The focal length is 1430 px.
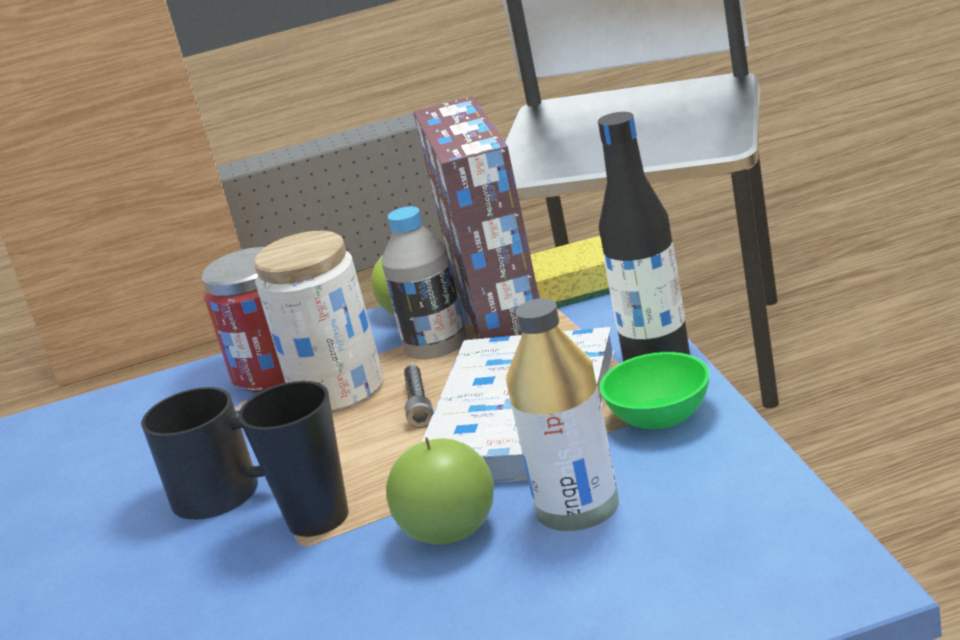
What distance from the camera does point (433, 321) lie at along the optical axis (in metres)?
1.350

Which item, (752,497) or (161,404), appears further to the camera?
(161,404)

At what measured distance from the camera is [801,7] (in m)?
4.453

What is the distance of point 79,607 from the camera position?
3.652 ft

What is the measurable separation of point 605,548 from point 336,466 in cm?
22.6

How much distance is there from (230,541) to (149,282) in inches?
76.86

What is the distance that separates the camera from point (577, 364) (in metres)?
1.025

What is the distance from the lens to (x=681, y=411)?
1140mm

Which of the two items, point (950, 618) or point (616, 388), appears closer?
point (616, 388)

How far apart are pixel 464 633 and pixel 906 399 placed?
5.042ft

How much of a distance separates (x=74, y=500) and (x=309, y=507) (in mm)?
271

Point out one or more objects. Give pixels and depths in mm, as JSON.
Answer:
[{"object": "bottle", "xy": [421, 288], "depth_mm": 1334}]

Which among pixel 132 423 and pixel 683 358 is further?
pixel 132 423

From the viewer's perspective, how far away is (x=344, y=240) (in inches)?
128.21

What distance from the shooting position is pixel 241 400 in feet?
4.504

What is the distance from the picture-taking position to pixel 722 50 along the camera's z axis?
8.314ft

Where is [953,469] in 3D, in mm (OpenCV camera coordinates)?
(714, 225, 2148)

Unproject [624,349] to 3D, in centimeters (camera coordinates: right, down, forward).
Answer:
(12.7, 2.6, 125.1)
